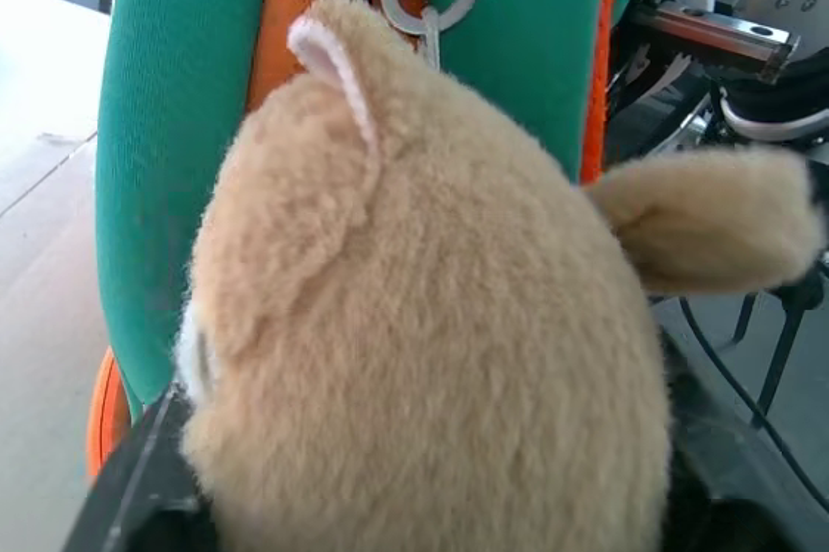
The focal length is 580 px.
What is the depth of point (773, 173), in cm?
6.3
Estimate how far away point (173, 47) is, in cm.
9.1
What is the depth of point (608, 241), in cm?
6.3
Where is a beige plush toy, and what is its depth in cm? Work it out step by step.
Pixel: (444, 375)
Edges: (194, 259), (670, 430)
Span in the image = √((670 − 194)² + (430 − 259)²) = 506 px
True span ≈ 5.4 cm
Depth = focal length × true span / span in the image = 580 × 5.4 / 506 = 6.2 cm
